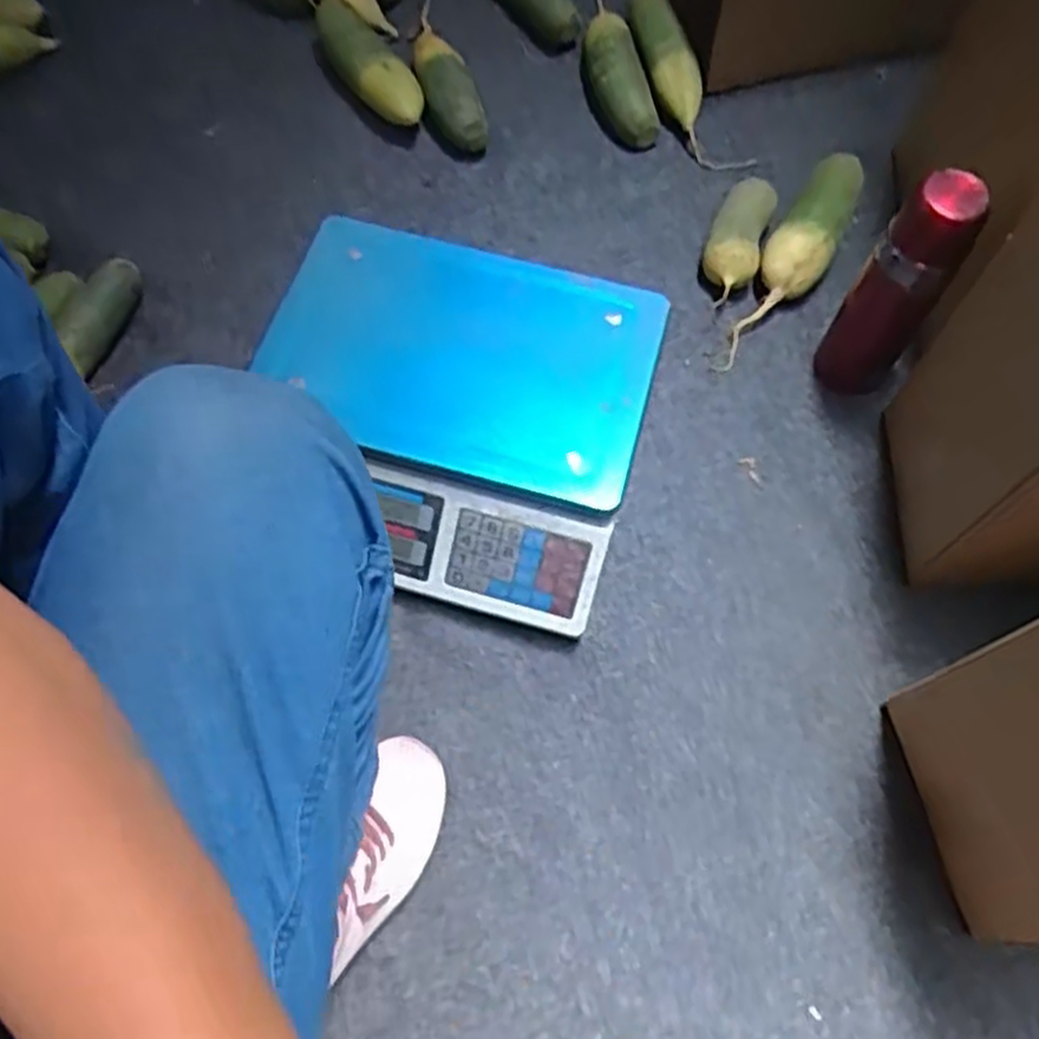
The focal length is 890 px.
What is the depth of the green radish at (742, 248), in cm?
90.8
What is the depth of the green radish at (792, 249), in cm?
89.6
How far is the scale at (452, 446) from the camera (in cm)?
78.7
